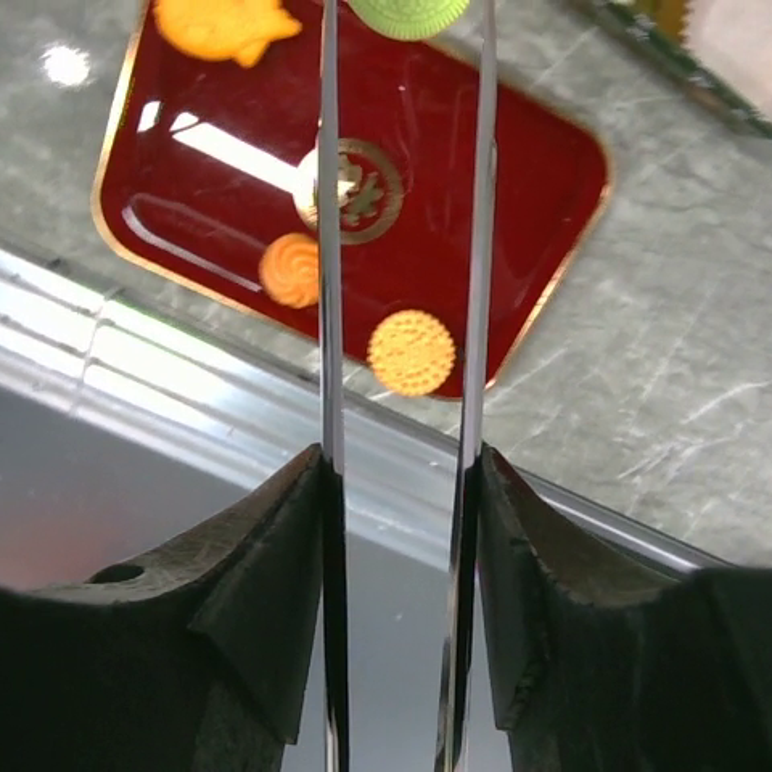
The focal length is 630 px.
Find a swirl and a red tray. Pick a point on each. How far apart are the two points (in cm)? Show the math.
Swirl: pixel (288, 272), depth ~ 34.8 cm
Red tray: pixel (203, 180), depth ~ 33.9 cm
Gap in the image plane ~ 6.5 cm
Depth gap = 34.8 - 33.9 = 0.9 cm
Distance = sqrt(gap in the image plane**2 + depth gap**2) = sqrt(6.5**2 + 0.9**2) = 6.6 cm
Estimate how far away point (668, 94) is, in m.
0.316
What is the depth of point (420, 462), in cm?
41.8
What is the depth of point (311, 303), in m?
0.361
